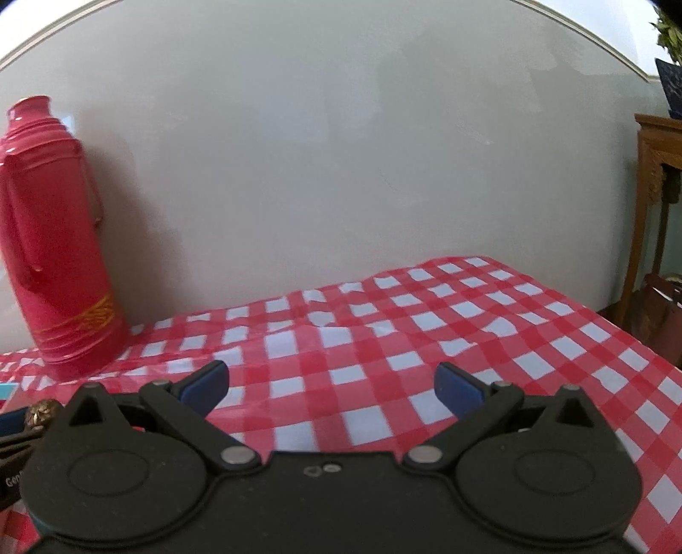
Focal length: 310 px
1. Report the depth value at the surface at 301,225. (Unit: cm) Digits only.
45.4
2. What's the camera depth reading for the surface at 106,120, in cm? Digits only.
32.6
3. Tell me the distance from the camera to the surface at 437,121. (Unit: cm) Digits only.
43.7
4. Calculate the distance from the surface at 458,56 to the surface at 434,59. (Unit: cm) Digits only.
5.1
5. Need depth of the surface at 458,56 from the camera. (Unit: cm) Digits only.
39.8
6. How long would a straight line from the surface at 437,121 to the surface at 373,138 be, in cm? Digits only.
11.8
